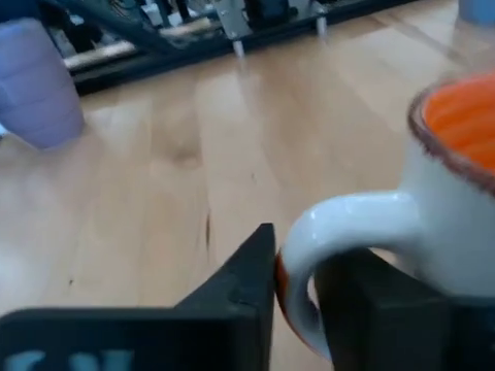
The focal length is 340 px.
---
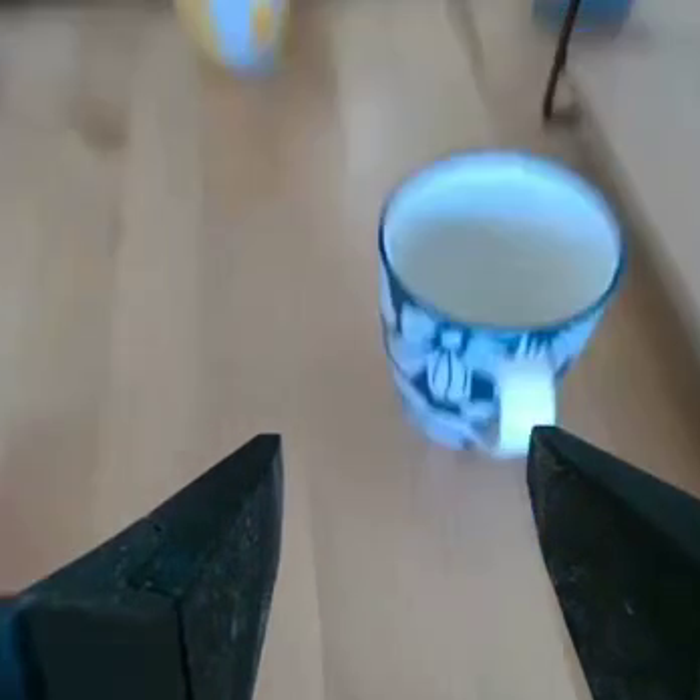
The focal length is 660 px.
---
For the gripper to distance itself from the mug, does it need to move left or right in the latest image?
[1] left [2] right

1

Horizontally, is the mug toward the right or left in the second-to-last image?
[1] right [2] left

2

